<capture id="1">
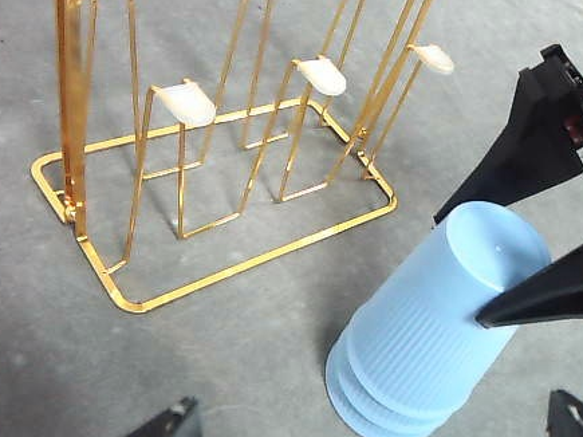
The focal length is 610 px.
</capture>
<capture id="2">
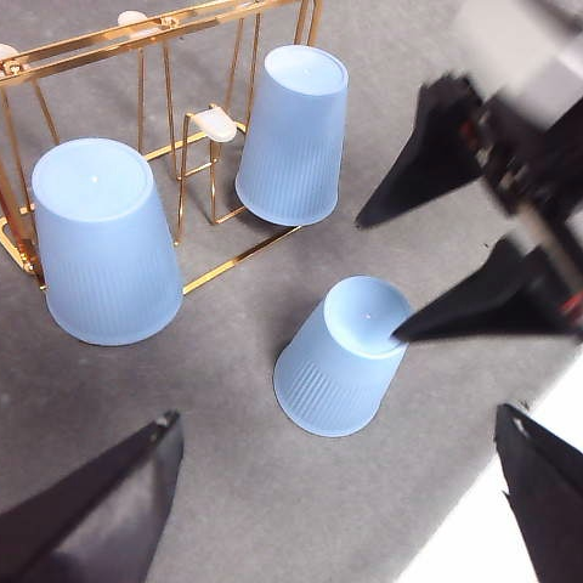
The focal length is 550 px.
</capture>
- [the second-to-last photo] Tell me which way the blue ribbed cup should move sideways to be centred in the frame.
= left
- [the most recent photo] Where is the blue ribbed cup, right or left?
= left
